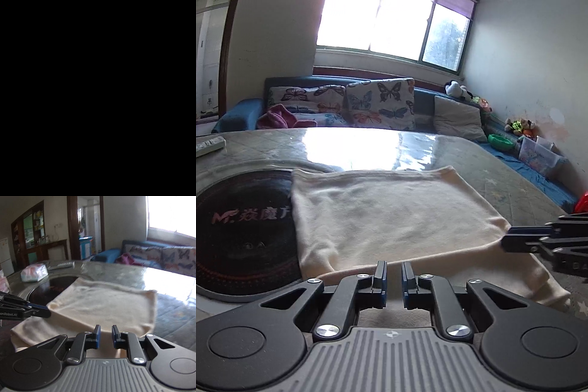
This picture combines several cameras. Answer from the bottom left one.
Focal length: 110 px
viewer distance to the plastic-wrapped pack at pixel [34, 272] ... 45.0 centimetres
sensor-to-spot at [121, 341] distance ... 9.5 centimetres
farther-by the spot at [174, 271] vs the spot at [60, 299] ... 105.7 centimetres
